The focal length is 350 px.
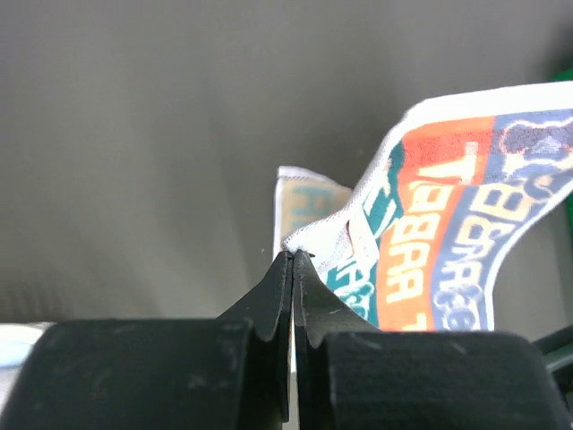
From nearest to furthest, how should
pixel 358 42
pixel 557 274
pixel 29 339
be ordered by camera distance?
pixel 29 339 < pixel 358 42 < pixel 557 274

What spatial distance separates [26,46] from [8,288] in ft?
0.740

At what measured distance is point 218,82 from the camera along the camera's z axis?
1.187 feet

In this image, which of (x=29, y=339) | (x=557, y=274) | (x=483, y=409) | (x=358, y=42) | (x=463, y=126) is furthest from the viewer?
(x=557, y=274)

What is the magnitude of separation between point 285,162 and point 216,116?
8.6 cm

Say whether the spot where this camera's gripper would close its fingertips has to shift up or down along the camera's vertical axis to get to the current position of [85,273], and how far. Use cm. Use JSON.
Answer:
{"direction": "down", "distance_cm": 3.7}

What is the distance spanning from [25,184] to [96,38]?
0.154 m

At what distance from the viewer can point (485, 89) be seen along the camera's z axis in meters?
0.439

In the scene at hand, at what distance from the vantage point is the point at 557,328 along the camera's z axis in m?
0.475

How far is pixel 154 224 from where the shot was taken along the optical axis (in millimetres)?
350

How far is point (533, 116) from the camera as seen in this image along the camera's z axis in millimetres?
209

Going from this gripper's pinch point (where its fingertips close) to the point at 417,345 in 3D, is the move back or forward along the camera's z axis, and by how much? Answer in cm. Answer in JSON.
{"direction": "back", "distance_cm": 11.7}

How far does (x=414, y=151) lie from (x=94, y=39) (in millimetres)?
319

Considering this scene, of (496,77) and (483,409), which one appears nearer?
(483,409)

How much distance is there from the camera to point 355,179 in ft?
1.313

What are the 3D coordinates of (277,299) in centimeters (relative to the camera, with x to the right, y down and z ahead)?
(-0.3, 2.2, 9.3)

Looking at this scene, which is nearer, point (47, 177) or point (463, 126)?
point (463, 126)

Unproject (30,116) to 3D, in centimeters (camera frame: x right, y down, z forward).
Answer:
(-24.3, -9.3, 32.3)

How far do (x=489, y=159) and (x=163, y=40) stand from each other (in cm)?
31.7

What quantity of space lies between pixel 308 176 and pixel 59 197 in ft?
0.812

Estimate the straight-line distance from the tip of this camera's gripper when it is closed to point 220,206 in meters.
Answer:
0.231

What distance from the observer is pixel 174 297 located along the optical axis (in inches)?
14.05

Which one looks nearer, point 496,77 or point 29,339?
point 29,339

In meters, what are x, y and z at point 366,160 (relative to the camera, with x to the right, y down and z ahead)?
(0.087, -0.063, 0.403)

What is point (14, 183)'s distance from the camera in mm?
321

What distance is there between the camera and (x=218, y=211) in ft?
1.198

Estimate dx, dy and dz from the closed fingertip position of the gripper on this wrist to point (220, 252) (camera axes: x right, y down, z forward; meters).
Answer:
(-0.075, 0.019, 0.218)
